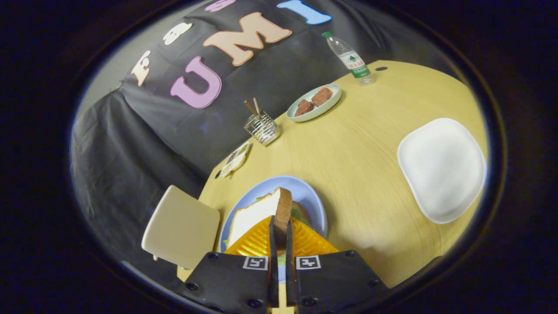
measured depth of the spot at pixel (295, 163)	0.31 metres
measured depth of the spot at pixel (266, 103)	0.71 metres
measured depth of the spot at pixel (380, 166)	0.16 metres
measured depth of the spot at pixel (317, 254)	0.08 metres
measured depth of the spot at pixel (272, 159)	0.39 metres
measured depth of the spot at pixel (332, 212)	0.17 metres
